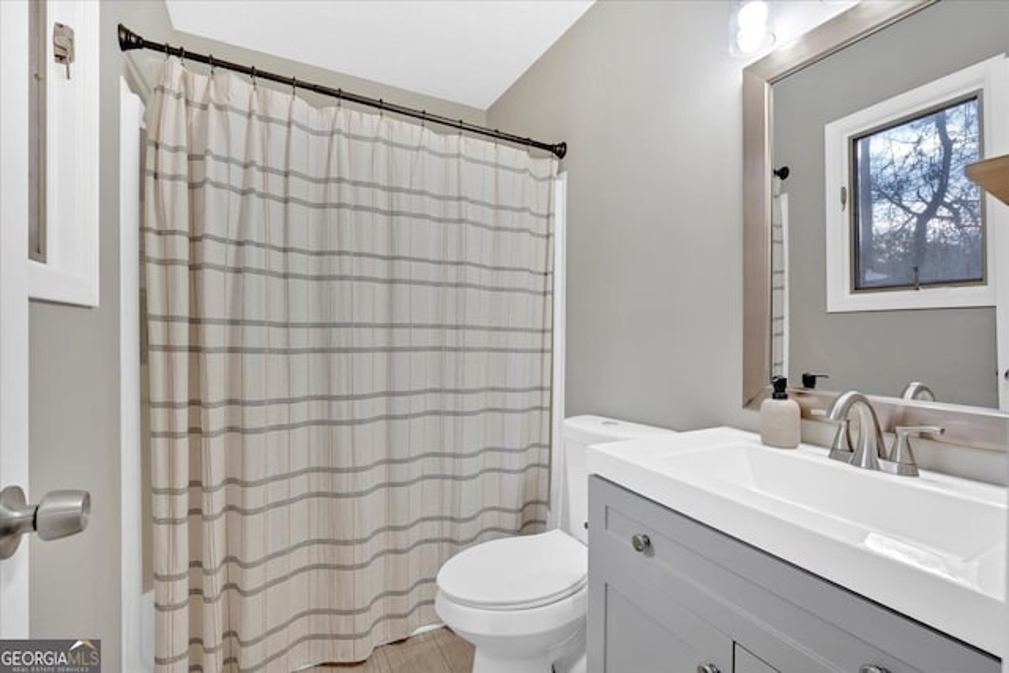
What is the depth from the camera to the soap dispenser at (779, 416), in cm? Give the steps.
Edges: (779, 375), (779, 448)
True size across the line of sight: about 18.3 cm
Apparent size = 448 - 375 = 73 px
Focal length: about 440 px
Distance = focal length * true size / apparent size = 440 * 18.3 / 73 = 110.3 cm
